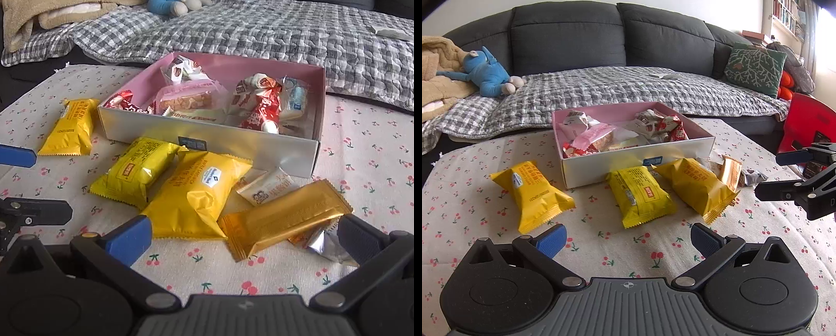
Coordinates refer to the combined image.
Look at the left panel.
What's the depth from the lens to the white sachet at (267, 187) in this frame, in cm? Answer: 25.5 centimeters
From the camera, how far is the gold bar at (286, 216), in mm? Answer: 221 millimeters
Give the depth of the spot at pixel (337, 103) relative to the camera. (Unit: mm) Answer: 386 millimeters
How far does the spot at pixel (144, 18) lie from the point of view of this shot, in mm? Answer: 688 millimeters
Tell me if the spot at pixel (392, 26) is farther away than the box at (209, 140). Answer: Yes
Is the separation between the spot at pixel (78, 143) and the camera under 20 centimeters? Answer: No
